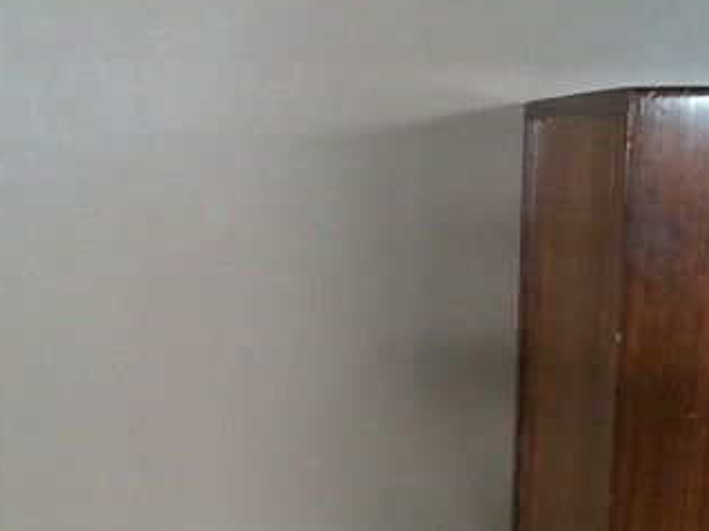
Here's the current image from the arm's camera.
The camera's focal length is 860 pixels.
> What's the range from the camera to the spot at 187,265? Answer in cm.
60.7 cm.
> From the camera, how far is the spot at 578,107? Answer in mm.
477 mm.
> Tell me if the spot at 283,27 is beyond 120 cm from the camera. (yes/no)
No.
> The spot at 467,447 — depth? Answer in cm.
63.3 cm.
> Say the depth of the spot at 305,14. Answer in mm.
585 mm.
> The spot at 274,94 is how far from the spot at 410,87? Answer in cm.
9.3 cm.
